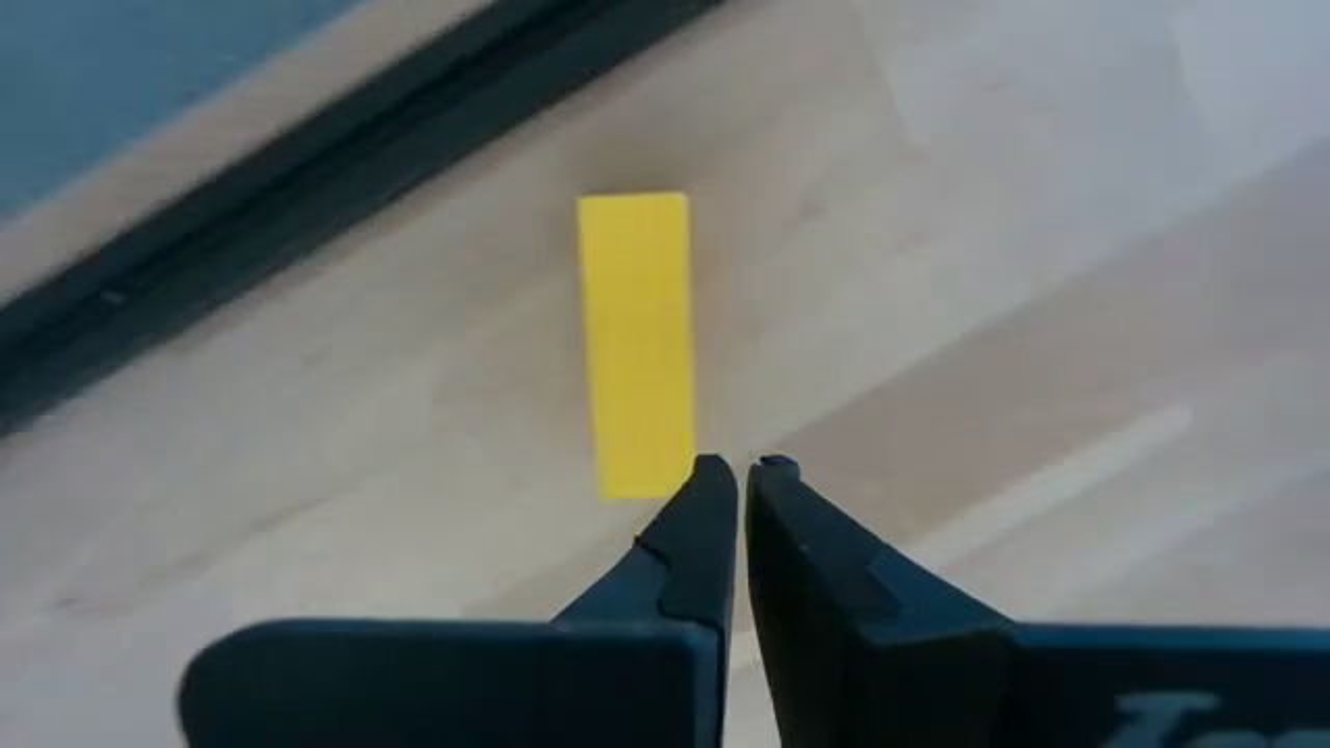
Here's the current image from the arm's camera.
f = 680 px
> Determine whether the yellow block at 634,225 is narrower than 1 cm. (yes/no)
no
> Please, the length of the yellow block at 634,225? [cm]
7.1
> Give the depth of the yellow block at 634,225 relative to the camera. [cm]
14.8
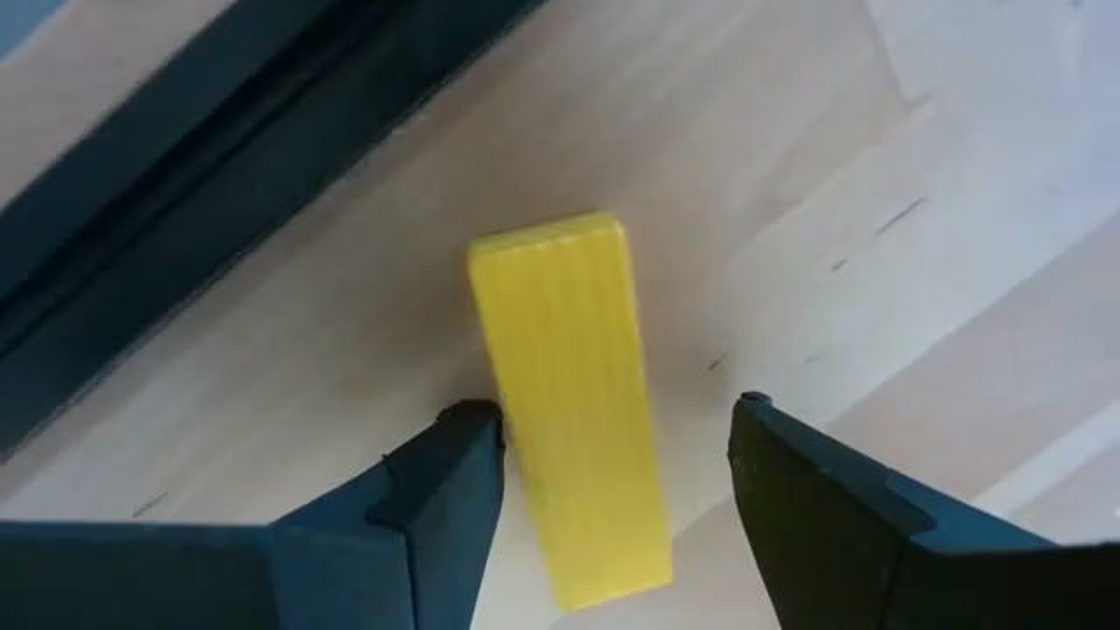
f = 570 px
> Give the depth of the yellow block at 550,270 relative to the camera. [cm]
8.5
